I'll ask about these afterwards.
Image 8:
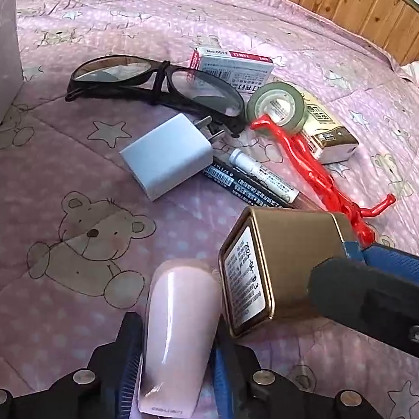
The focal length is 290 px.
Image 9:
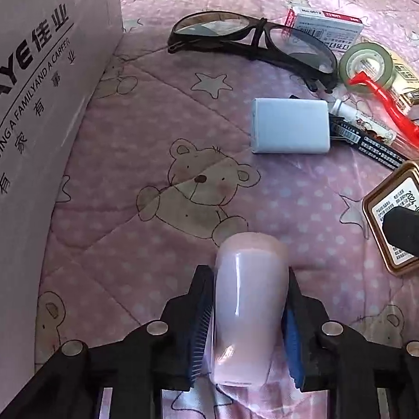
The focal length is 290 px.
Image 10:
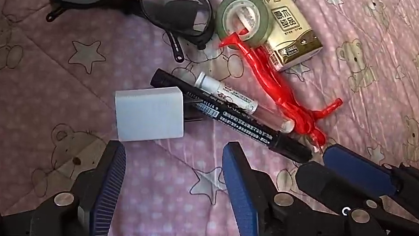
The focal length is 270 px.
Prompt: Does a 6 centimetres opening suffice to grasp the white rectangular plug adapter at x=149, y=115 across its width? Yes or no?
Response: Yes.

